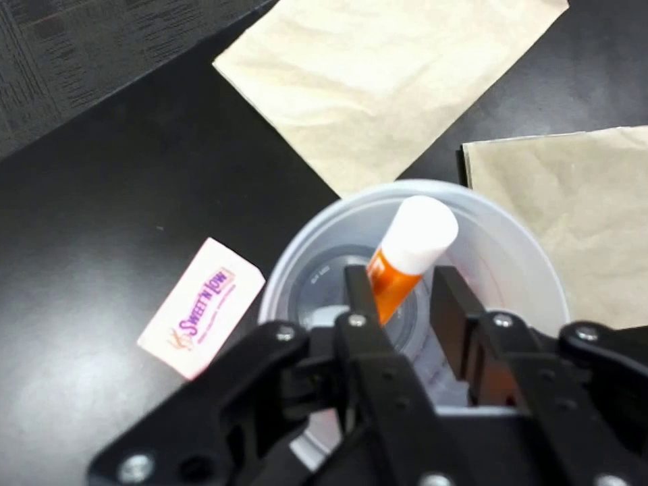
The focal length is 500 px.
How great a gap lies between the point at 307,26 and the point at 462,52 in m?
0.082

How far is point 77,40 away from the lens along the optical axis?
1.141m

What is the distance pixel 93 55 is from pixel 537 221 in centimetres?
117.6

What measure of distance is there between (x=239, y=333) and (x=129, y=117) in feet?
0.391

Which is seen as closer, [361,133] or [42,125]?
[361,133]

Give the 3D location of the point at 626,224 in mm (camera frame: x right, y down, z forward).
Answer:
(161, -10, 269)

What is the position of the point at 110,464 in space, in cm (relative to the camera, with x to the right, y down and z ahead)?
(-3.5, 3.6, 8.0)

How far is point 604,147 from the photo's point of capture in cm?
26.9

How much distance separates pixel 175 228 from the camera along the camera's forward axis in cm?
24.1

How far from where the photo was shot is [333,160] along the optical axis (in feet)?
0.824

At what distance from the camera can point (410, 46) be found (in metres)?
0.260

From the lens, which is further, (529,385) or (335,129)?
(335,129)

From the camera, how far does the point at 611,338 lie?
0.121 meters

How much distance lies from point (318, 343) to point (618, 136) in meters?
0.231

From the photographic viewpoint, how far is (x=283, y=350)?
0.112 metres

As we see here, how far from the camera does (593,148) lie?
0.269 m

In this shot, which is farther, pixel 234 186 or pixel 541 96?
pixel 541 96
